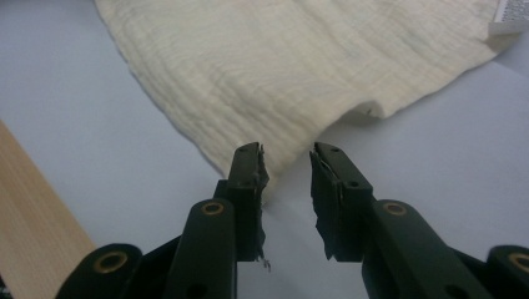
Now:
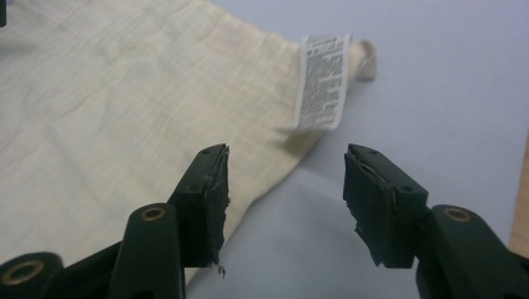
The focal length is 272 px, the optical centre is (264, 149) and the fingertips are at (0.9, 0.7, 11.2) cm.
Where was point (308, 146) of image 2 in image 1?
[504, 47]
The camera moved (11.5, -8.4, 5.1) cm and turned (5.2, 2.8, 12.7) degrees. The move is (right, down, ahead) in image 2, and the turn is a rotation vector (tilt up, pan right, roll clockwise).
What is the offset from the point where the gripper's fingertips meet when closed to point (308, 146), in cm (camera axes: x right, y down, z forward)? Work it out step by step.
Match in image 1: (504, 47)
Lens distortion: small
Without the rotation = (504, 47) rotated by (-5.2, -2.8, -12.7) degrees = (450, 33)
Shift in x = 450 - 308 = 142 px
Pixels from centre = 450 - 264 = 186 px
Depth = (focal length · move right - pixels from centre · move ahead) / shift = (272 · 11.5 - 186 · 5.1) / 142 = (3128 - 948.6) / 142 = 2179.4 / 142 = 15.3 cm
Right of the camera = (x - centre x) · depth / focal length = (308 - 264) · 15.3 / 272 = 2.5 cm
Down from the camera = (y - centre y) · depth / focal length = (146 - 149) · 15.3 / 272 = -0.2 cm
From the fingertips = (right, down, depth) - fingertips = (2.5, -0.2, 15.3) - (0.9, 0.7, 11.2) = (1.6, -0.9, 4.1) cm
Between the fingers? no
